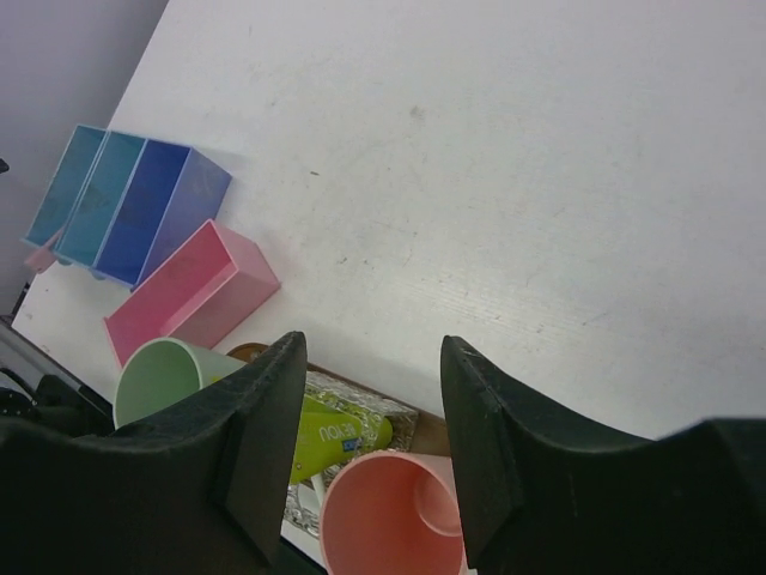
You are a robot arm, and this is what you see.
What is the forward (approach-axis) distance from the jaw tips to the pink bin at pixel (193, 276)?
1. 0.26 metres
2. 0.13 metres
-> 1.
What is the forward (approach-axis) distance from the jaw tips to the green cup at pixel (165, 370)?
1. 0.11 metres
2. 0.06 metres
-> 1.
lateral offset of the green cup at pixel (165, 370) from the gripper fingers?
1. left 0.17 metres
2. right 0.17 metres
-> 1.
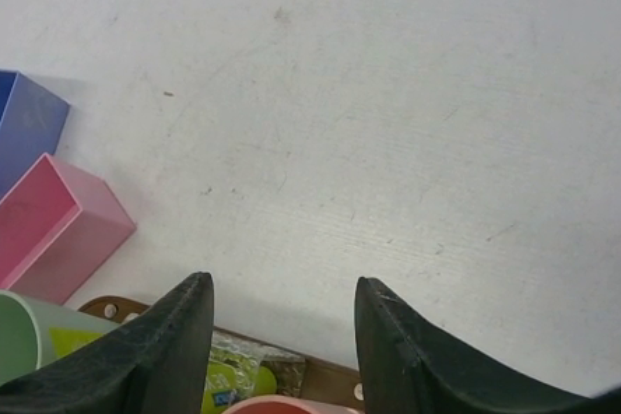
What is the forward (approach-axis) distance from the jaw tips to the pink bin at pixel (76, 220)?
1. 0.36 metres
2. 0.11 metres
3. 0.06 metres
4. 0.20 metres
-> 4.
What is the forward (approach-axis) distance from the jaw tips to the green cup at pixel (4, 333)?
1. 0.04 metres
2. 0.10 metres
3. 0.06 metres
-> 2.
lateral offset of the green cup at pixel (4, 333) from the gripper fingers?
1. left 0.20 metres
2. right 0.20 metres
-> 1.
